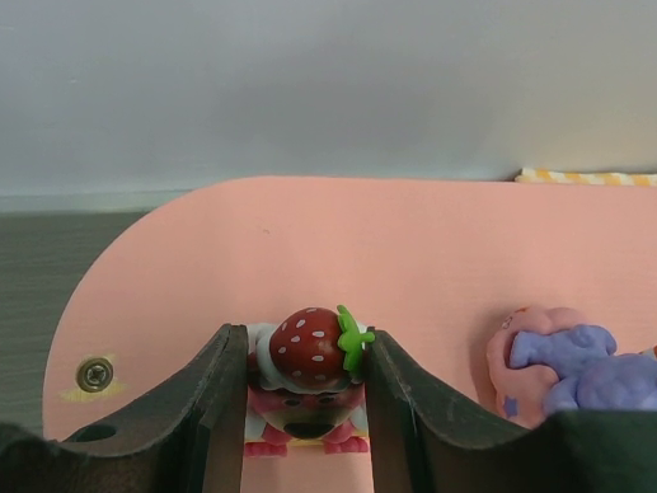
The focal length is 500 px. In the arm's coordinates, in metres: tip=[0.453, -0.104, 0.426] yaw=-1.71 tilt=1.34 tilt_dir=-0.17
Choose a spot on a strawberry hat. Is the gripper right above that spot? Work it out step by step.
Strawberry hat: at (310, 352)
Going straight down, the gripper lands at: (306, 333)
Offset right in the picture ~ -0.001 m
Offset up in the picture ~ -0.011 m
Picture right, in the arm's axes = (cos(yaw), sin(yaw)) = (cos(-1.71), sin(-1.71)) = (-0.139, -0.990)
Picture up, in the arm's axes = (-sin(yaw), cos(yaw)) = (0.990, -0.139)
Move = offset right * picture right + offset up * picture up = -0.001 * (-0.139, -0.990) + (-0.011) * (0.990, -0.139) = (-0.011, 0.003) m
New position = tip + move = (0.453, -0.104) + (-0.011, 0.003) = (0.442, -0.101) m
Length of the move = sqrt((-0.011)**2 + 0.003**2) = 0.011 m
Lined up (within 0.02 m)? 0.011 < 0.02, so yes
